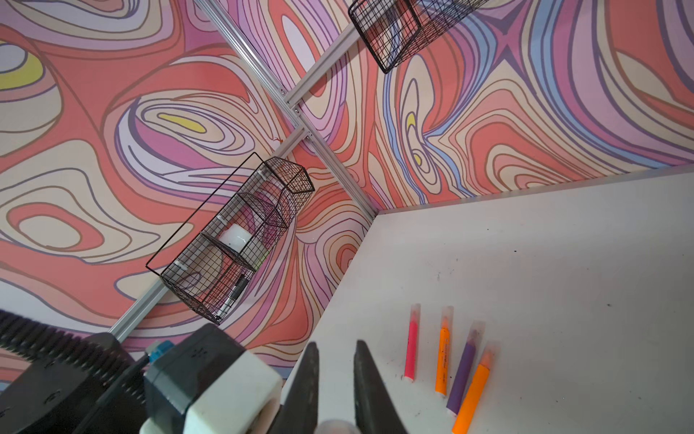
The distance from the camera to the spot at pixel [249, 118] is twenty-seven inches.
Between the spot at pixel [155, 326] and the spot at pixel [51, 417], the greater distance from the camera belongs to the spot at pixel [155, 326].
The distance separating the spot at pixel [176, 149] and the spot at pixel [129, 89] is roughly six inches.
The range from the camera to the spot at pixel [129, 89] is twenty-one inches.
The vector from the spot at pixel [155, 326] to the spot at pixel [249, 118] has a length of twenty-one inches.
Measured from the camera, the spot at pixel [124, 266] is twenty inches away.
